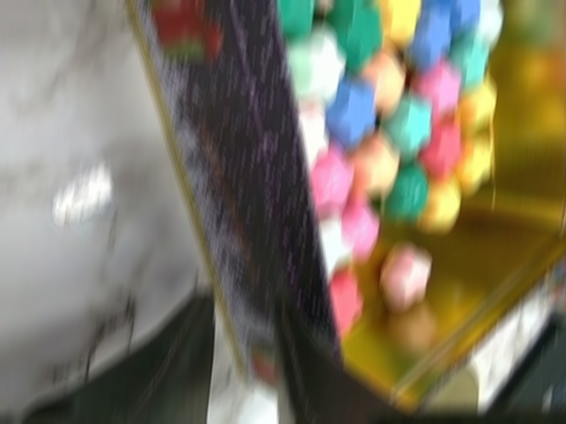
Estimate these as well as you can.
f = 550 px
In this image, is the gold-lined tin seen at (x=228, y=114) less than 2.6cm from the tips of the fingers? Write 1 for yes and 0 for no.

0

